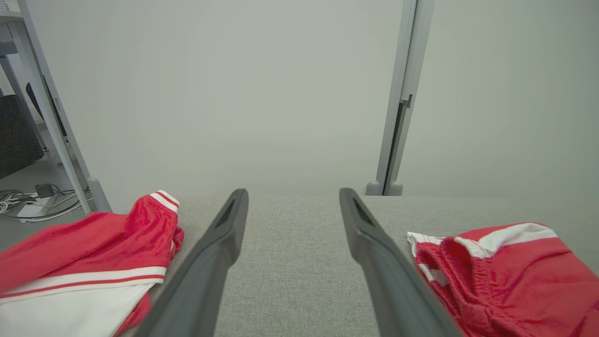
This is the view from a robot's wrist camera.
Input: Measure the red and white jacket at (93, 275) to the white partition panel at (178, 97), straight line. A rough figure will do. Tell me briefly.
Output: Around 55cm, point to point.
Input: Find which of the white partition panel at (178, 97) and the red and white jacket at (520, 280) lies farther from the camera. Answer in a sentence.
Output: The white partition panel lies farther out.
